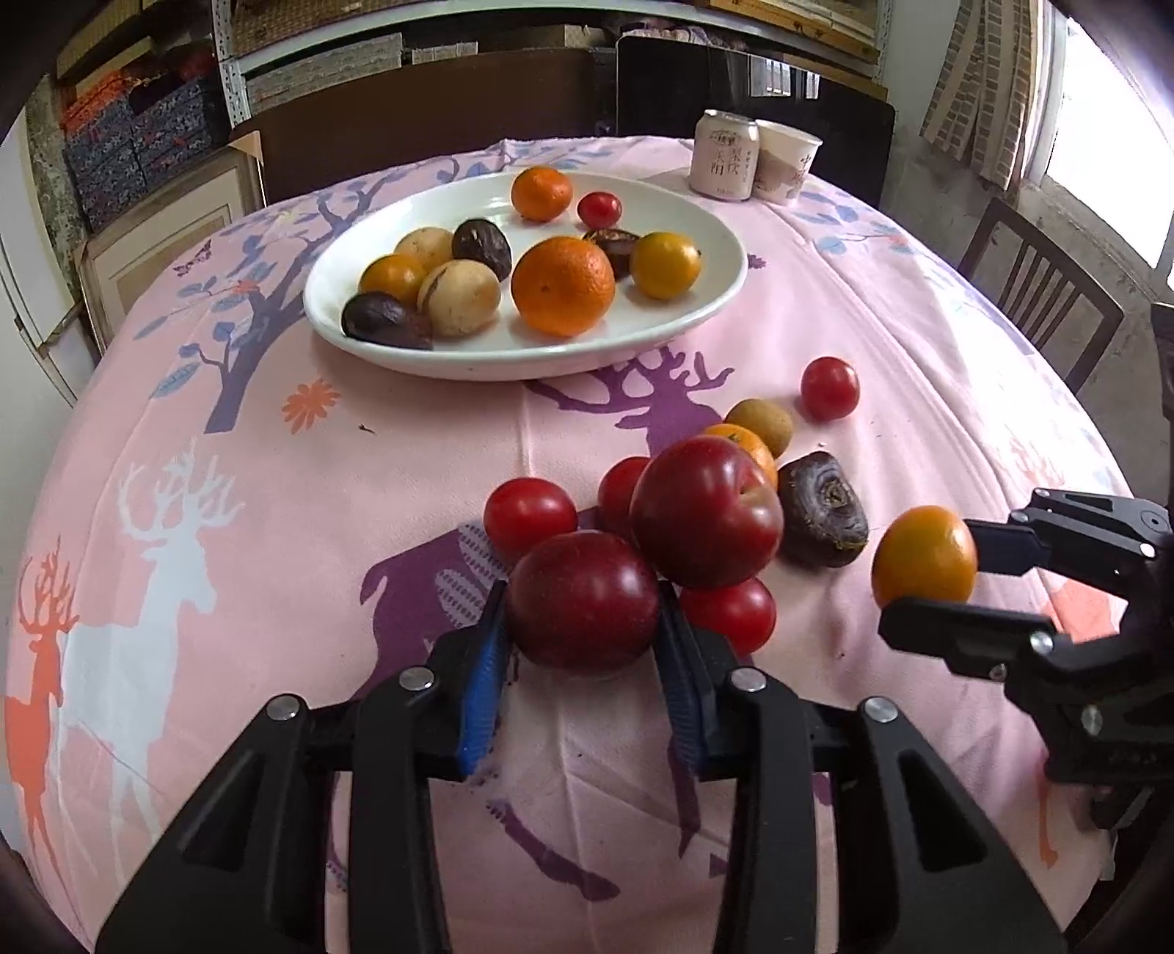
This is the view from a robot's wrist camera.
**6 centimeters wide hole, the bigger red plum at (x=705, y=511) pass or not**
yes

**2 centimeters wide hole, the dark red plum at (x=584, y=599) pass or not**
no

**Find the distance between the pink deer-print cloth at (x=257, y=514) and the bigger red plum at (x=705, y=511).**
about 17.5 centimeters

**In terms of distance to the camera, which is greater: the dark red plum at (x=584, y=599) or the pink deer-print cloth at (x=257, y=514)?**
the pink deer-print cloth

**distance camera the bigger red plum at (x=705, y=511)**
about 10.4 centimeters

